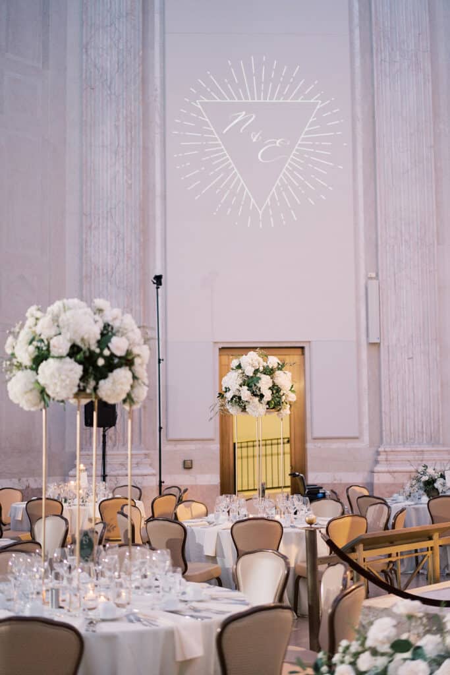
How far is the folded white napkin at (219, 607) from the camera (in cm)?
440.2
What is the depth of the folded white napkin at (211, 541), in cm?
768.8
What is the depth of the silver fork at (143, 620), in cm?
406.2
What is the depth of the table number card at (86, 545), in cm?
451.6
